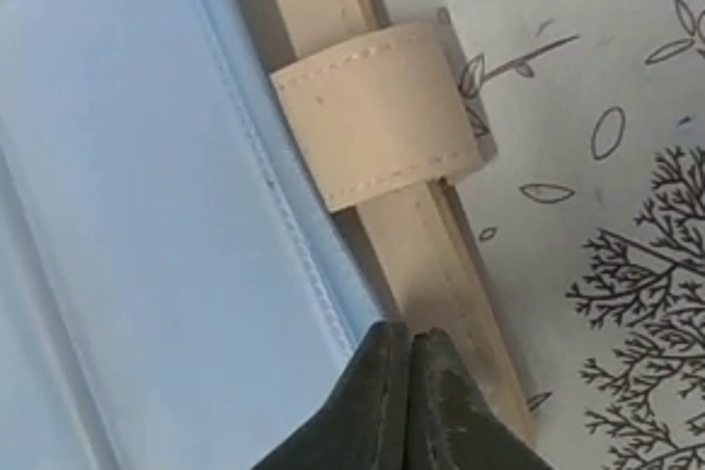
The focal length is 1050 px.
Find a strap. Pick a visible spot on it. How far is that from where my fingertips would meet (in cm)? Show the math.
Where the fingertips would meet: at (411, 352), depth ~ 14.9 cm
Strap: at (379, 110), depth ~ 14.4 cm
Ahead = object depth - fingertip depth = 14.4 - 14.9 = -0.5 cm
Right of the fingertips ~ -0.4 cm
Down from the fingertips ~ -3.4 cm
Total distance = sqrt(ahead**2 + right**2 + down**2) = sqrt((-0.5)**2 + (-0.4)**2 + (-3.4)**2) = 3.5 cm
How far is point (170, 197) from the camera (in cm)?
16.5
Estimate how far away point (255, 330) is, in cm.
16.1
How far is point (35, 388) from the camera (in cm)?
19.2
